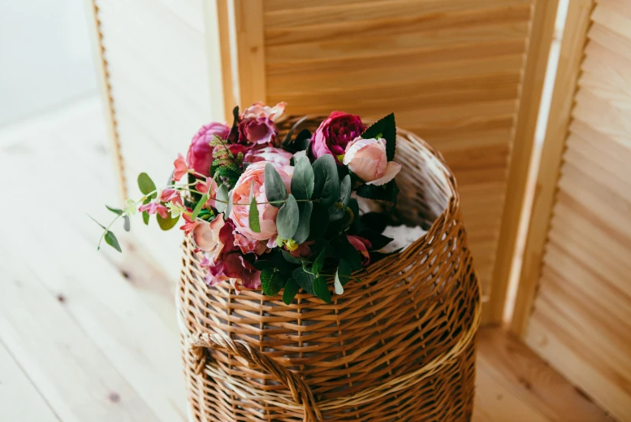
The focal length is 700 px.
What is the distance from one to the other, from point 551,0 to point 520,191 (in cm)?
36

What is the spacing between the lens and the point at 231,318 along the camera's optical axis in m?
0.88

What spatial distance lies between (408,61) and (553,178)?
348mm

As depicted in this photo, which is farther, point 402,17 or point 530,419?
point 530,419

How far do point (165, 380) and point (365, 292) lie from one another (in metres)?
0.69

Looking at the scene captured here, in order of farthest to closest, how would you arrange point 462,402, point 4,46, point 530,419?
point 4,46, point 530,419, point 462,402

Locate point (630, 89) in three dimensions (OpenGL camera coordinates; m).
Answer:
(0.47, 0.18, -1.06)

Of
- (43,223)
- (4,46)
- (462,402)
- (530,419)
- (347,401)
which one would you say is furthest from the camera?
(4,46)

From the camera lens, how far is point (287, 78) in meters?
1.13

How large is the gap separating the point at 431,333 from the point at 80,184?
4.18ft

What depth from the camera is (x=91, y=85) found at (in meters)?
2.27

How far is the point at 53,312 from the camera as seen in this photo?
5.00 ft

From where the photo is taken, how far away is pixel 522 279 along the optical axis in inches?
55.5

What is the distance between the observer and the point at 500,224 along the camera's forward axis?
1.37 metres

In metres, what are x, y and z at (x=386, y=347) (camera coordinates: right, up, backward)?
(0.09, -0.17, -0.88)

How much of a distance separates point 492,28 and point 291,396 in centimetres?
67

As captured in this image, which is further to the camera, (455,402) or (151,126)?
(151,126)

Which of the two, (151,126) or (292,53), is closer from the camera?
(292,53)

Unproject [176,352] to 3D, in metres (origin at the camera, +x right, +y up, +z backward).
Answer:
(-0.29, -0.29, -1.45)

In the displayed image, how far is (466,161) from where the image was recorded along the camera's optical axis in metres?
1.28

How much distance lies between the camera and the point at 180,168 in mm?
921

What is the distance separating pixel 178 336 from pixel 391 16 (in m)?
0.80

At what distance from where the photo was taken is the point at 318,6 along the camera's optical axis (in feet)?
3.50
